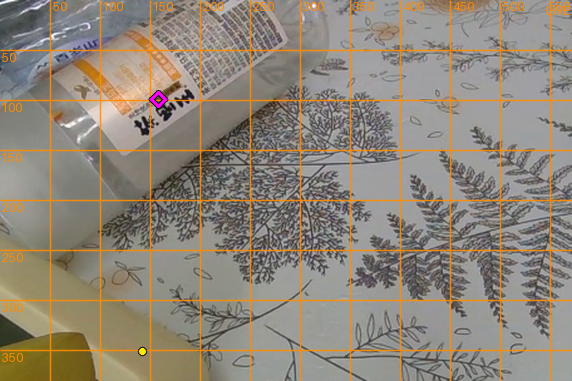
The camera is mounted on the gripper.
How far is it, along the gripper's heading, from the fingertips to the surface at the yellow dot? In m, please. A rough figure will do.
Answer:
0.04 m.
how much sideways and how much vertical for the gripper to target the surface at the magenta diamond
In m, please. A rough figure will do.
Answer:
Left 0.06 m, then up 0.02 m.
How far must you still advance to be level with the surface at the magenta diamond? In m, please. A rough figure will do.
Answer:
0.11 m.
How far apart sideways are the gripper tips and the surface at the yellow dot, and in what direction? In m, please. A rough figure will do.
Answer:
Left 0.06 m.
